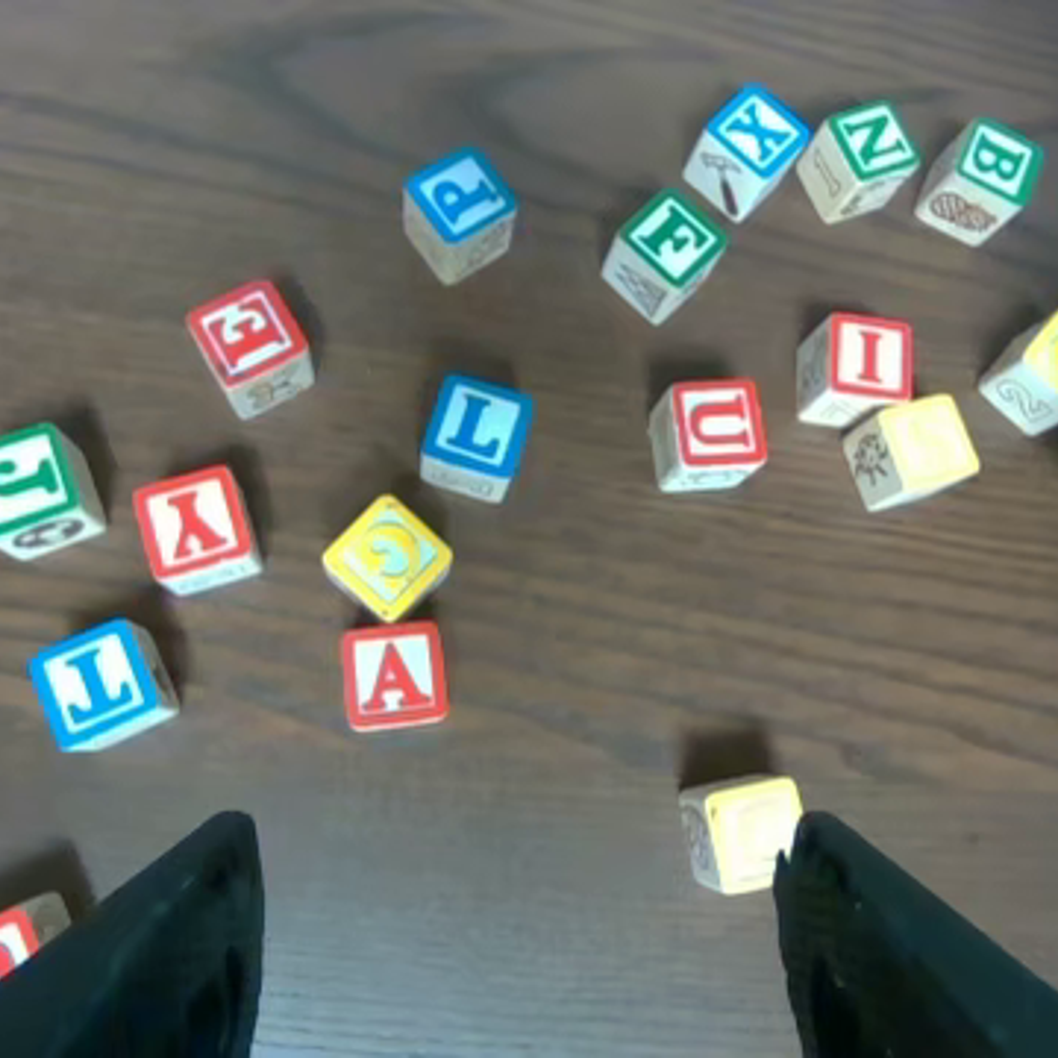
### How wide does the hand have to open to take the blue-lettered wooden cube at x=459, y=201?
Roughly 3.9 cm

